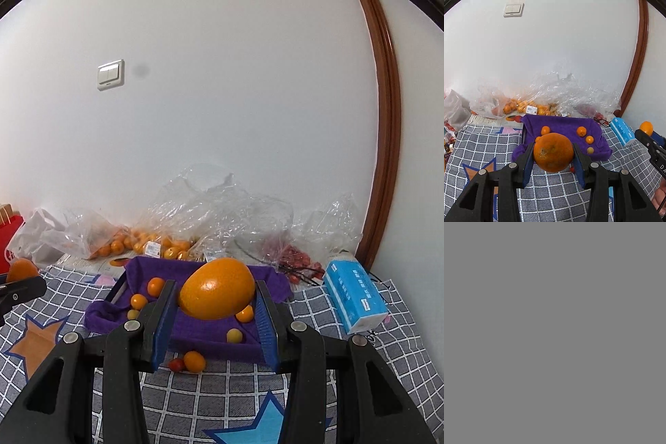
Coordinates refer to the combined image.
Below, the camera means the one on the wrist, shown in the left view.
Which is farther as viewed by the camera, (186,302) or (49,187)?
(49,187)

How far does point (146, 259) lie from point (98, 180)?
315 mm

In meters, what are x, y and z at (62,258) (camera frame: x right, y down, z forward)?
(-0.483, 0.105, 0.500)

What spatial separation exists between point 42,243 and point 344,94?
1023 mm

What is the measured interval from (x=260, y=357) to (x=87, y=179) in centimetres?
66.6

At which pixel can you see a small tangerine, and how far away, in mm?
[195, 361], 255 mm

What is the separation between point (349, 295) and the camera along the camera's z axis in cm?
32.0

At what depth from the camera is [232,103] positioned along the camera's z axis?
1.545 ft

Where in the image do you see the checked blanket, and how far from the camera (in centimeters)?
[212, 393], 22.5 centimeters

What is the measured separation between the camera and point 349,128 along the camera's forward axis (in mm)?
468

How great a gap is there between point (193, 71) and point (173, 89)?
7.0cm

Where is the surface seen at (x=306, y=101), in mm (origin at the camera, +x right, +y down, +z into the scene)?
(221, -316, 452)

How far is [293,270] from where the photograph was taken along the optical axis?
1.501ft

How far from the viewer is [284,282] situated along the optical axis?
40.4 centimetres

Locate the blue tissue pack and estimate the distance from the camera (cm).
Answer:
(355,297), 30.8 cm

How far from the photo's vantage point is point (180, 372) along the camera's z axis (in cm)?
25.4

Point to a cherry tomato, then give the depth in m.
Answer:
[176,364], 0.252 m

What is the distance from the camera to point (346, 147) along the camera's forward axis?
1.609 feet

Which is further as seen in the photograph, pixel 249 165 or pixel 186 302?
pixel 249 165

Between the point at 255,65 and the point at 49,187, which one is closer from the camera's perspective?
the point at 255,65

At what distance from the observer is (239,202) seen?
44.4 centimetres
